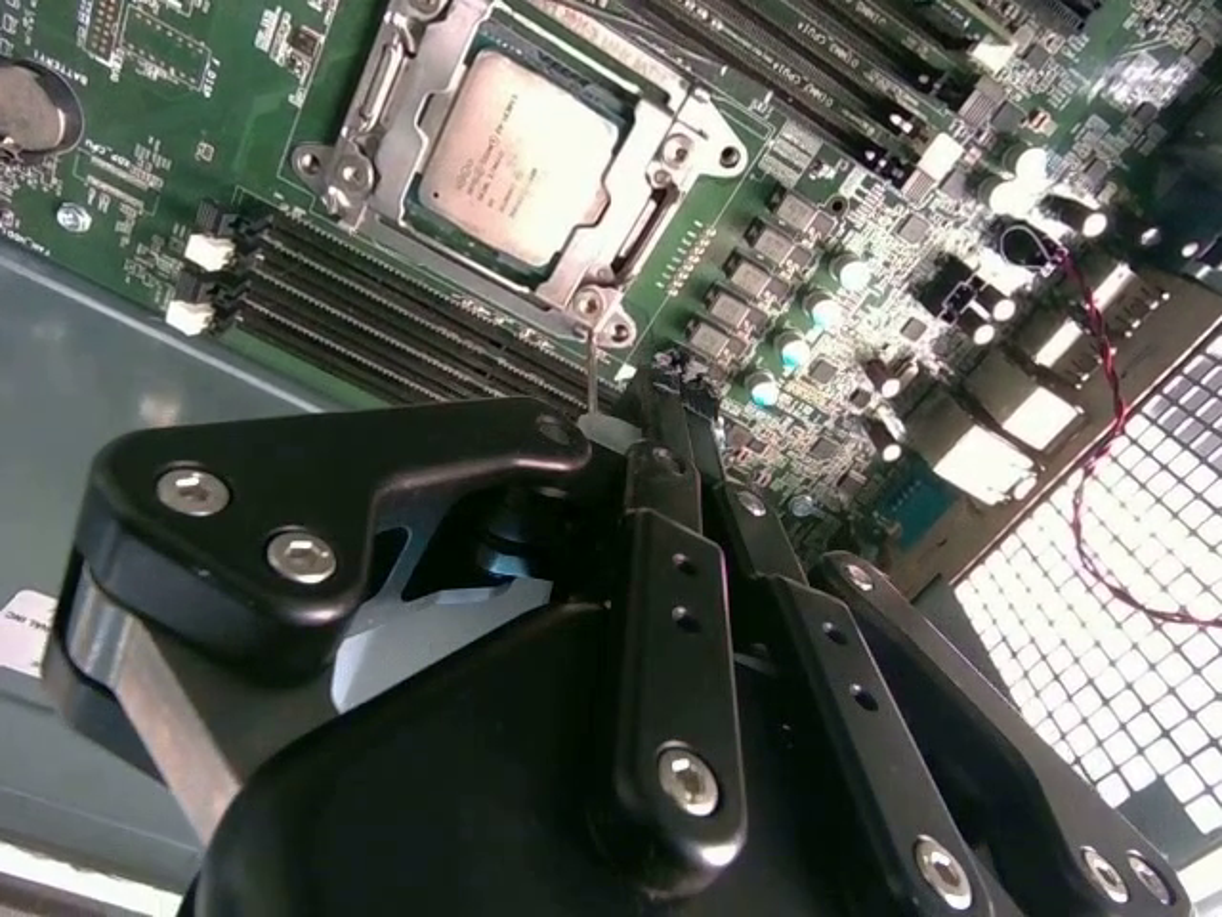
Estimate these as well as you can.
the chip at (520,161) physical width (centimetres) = 4
